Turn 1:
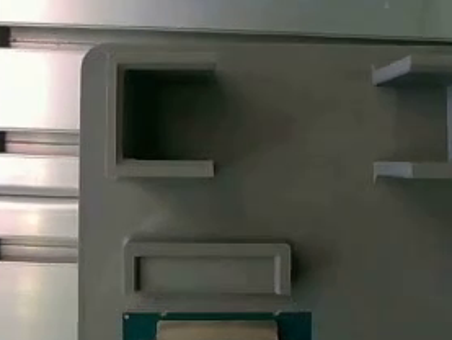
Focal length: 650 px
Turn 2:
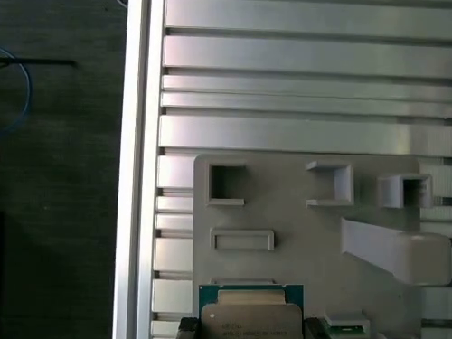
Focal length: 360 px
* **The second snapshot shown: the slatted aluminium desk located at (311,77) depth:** 35.3 cm
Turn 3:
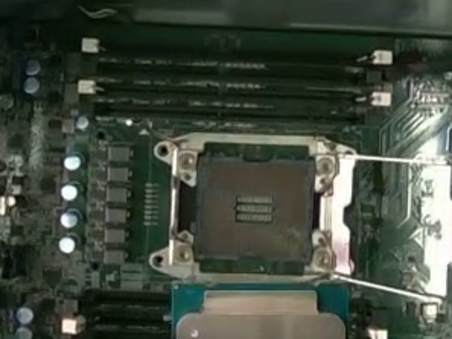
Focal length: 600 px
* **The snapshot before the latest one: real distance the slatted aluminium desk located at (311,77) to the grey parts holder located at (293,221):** 14.3 cm
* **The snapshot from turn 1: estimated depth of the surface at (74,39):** 24.1 cm
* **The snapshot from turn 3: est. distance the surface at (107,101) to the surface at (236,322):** 18.1 cm
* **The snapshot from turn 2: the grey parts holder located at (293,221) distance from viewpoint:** 33.7 cm
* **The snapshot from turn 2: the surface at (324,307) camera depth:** 33.1 cm
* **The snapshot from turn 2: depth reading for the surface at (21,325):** 117.1 cm
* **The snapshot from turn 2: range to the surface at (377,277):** 33.2 cm
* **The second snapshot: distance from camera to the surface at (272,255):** 33.5 cm
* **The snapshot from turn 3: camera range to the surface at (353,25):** 28.8 cm
